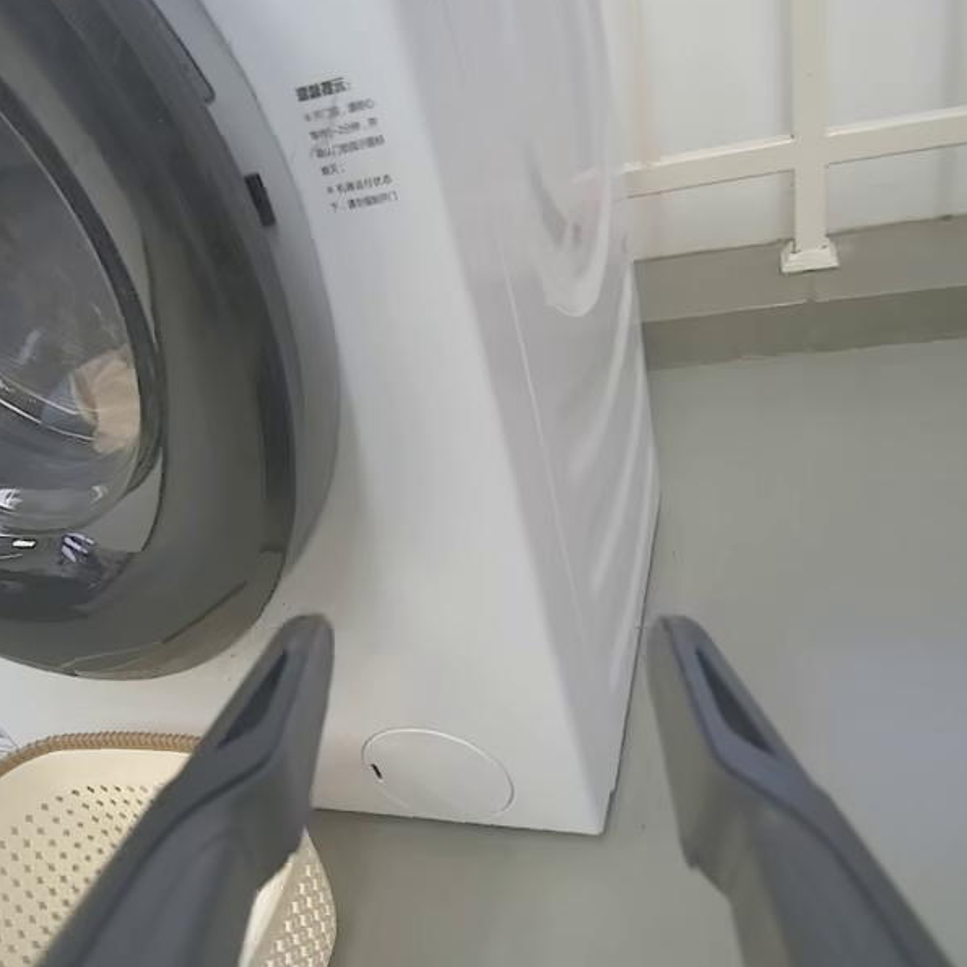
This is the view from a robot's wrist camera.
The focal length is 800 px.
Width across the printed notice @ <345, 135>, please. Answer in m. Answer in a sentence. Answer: I'd estimate 0.032 m.
